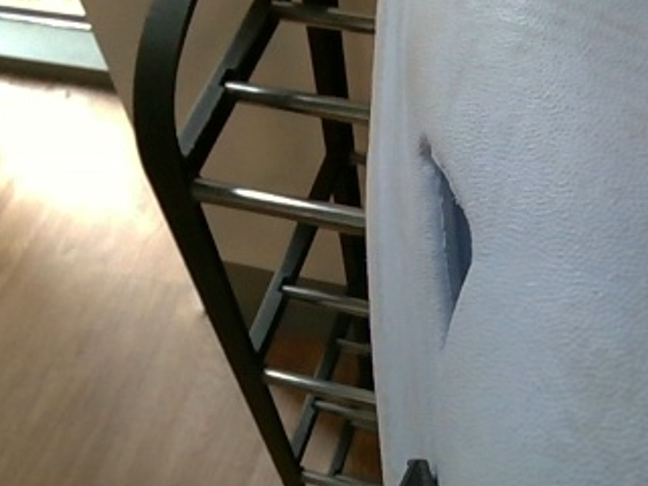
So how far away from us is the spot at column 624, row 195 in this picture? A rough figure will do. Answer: 0.08 metres
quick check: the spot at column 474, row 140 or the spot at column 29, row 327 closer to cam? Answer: the spot at column 474, row 140
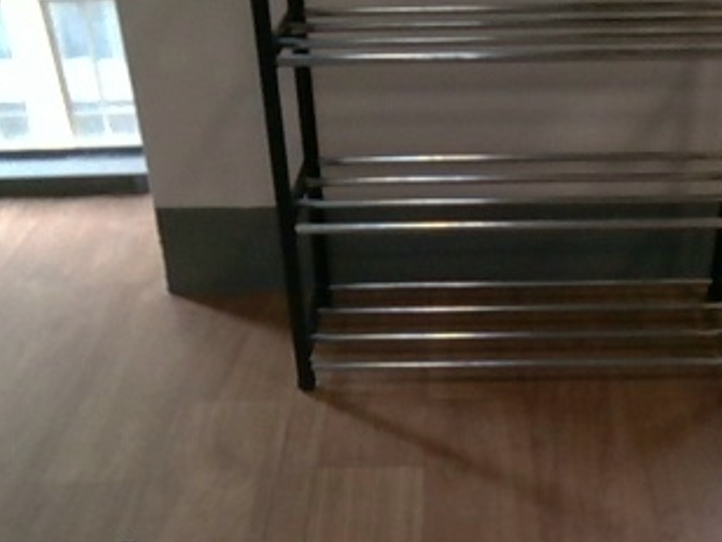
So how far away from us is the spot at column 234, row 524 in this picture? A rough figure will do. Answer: 0.83 metres
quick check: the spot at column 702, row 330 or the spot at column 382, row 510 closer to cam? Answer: the spot at column 382, row 510
